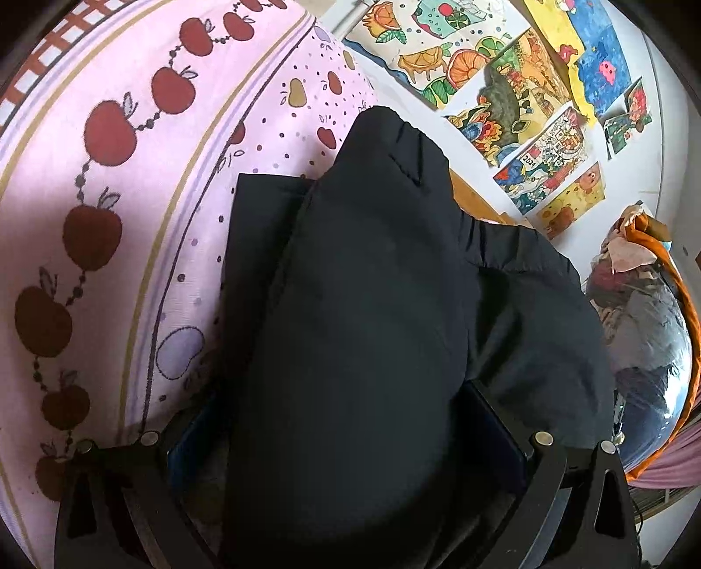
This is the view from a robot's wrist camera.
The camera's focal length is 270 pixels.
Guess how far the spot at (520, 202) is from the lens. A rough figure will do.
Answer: 69 cm.
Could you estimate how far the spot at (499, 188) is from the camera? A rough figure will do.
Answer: 64 cm.
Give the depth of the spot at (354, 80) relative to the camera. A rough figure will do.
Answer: 16 cm.
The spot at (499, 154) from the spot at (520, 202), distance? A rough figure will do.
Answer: 23 cm.
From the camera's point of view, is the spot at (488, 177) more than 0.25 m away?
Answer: Yes.
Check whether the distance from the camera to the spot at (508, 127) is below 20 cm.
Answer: No.
